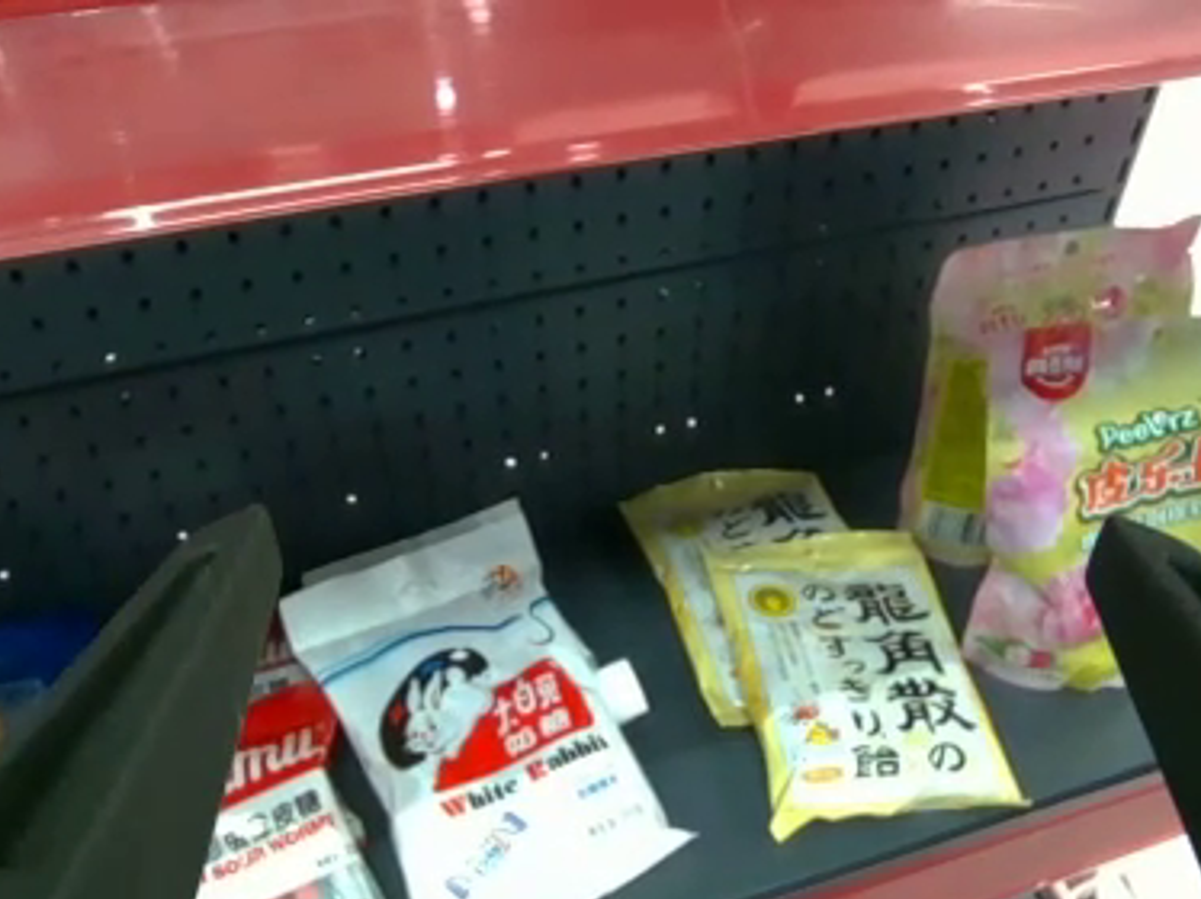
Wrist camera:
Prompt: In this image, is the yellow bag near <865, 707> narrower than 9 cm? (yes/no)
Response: No.

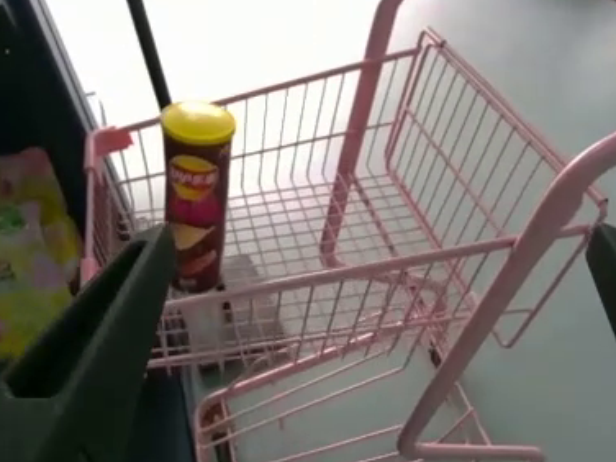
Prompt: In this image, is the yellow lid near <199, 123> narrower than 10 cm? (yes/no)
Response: Yes.

